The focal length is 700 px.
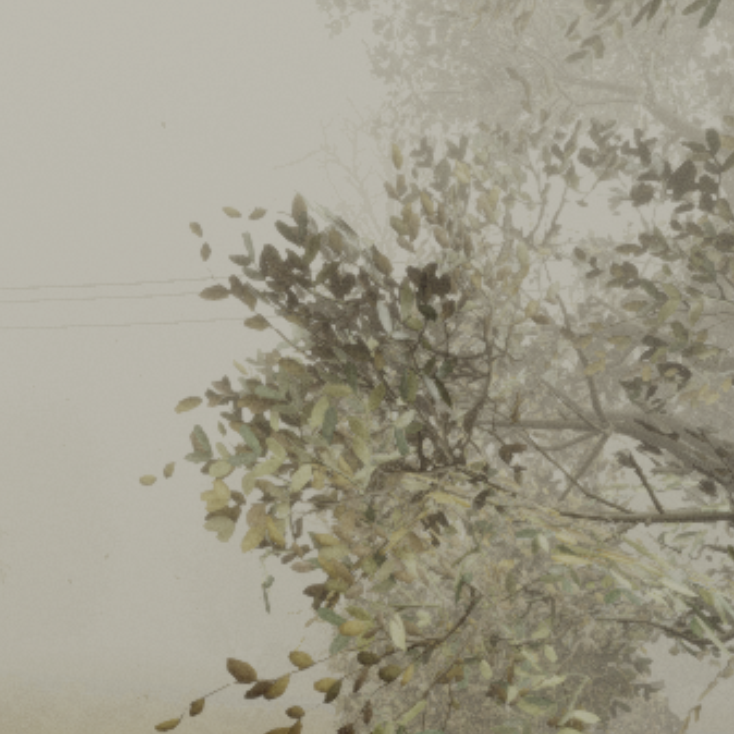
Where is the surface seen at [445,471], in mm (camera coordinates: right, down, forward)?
(443, 605, 3942)

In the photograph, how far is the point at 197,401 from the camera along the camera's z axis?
152 inches

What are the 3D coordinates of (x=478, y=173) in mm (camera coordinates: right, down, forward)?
(712, -1235, 4539)

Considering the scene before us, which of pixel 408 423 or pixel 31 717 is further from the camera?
pixel 31 717

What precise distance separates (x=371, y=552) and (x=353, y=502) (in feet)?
1.16

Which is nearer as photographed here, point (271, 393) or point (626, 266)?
point (271, 393)

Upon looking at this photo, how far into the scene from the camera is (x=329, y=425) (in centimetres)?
375

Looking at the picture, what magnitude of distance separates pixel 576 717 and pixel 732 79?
10.3 m

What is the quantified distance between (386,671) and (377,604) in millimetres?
336

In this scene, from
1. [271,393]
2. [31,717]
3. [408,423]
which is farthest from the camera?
[31,717]

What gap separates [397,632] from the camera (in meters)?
3.58

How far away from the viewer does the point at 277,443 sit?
12.0 ft

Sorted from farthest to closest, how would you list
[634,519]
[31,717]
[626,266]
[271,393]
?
[31,717] > [626,266] > [634,519] > [271,393]

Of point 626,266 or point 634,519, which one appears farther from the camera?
point 626,266

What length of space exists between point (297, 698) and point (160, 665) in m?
19.3

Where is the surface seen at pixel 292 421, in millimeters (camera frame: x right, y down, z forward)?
(-459, 347, 4281)

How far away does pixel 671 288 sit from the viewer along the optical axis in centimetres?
494

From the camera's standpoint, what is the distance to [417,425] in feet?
10.6
